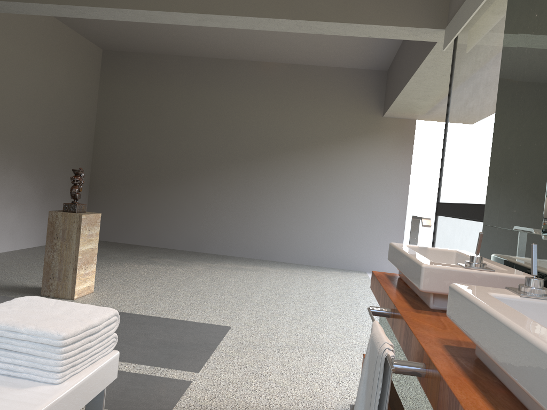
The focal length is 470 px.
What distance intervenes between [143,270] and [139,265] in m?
0.30

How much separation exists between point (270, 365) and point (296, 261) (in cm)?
435

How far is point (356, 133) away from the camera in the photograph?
7.06 metres

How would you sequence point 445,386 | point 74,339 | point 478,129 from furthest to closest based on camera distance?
point 478,129 → point 74,339 → point 445,386

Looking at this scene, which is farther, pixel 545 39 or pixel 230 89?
pixel 230 89

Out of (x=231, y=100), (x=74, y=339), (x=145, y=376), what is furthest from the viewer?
(x=231, y=100)

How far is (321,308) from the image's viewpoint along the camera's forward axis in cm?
443

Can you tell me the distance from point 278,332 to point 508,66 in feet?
7.73

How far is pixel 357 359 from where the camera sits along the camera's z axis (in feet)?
10.2

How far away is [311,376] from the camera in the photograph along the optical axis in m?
2.73

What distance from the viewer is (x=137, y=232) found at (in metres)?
7.42

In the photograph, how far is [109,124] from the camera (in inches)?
294

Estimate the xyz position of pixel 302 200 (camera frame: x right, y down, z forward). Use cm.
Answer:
(43, 0, 715)

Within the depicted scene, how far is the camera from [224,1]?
11.6ft

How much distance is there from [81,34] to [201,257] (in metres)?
3.62

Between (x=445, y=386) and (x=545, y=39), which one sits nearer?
(x=445, y=386)

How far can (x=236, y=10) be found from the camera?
353cm

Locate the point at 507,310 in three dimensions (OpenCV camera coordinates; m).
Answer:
(0.43, 0.20, 0.88)

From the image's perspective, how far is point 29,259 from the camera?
536 cm

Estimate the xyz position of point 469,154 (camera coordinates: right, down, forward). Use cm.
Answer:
(187, -44, 452)

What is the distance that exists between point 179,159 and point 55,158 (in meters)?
1.74

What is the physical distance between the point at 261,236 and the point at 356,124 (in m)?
2.20

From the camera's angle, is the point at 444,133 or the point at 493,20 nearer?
the point at 444,133
